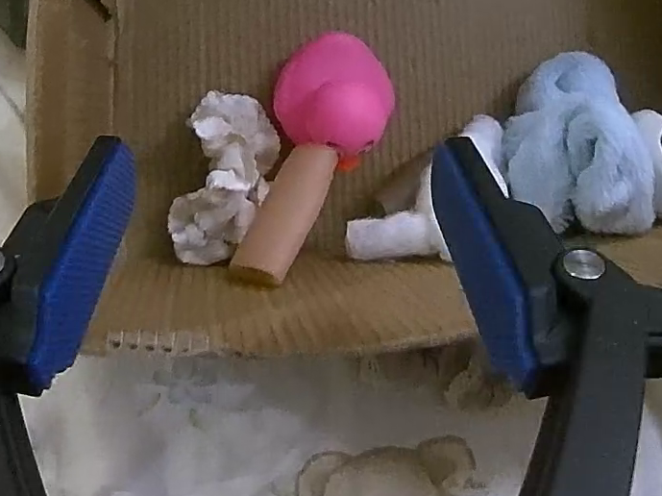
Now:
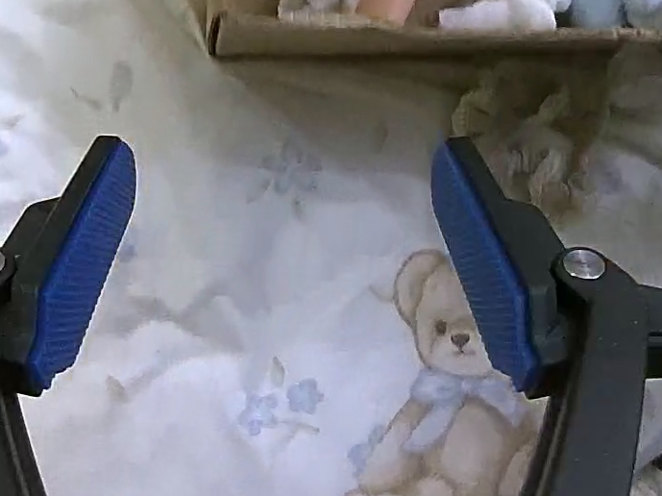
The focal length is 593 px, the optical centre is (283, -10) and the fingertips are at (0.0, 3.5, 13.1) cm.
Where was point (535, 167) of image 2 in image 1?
[454, 373]
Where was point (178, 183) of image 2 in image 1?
[73, 394]
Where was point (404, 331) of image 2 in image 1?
out of view
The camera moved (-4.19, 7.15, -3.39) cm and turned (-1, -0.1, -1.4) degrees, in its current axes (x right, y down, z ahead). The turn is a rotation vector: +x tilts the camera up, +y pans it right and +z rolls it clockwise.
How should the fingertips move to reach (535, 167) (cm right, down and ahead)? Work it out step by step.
Match in image 1: (454, 373)
Lens distortion: too large to triangulate
Depth ≈ 22.1 cm
Right of the camera ≈ 10.4 cm
Down from the camera ≈ 7.3 cm
Offset = (right, down, depth) − fingertips = (10.4, 7.3, 22.1) − (0.0, 3.5, 13.1) = (10.4, 3.8, 9.0) cm
Would the fingertips close on that exact spot? no
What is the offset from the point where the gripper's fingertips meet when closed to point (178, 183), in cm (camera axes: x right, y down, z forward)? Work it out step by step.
Match in image 1: (73, 394)
Lens distortion: too large to triangulate
Depth ≈ 20.8 cm
Right of the camera ≈ -3.9 cm
Down from the camera ≈ 7.1 cm
Offset = (right, down, depth) − fingertips = (-3.9, 7.1, 20.8) − (0.0, 3.5, 13.1) = (-3.9, 3.6, 7.7) cm
Would the fingertips close on that exact spot? no
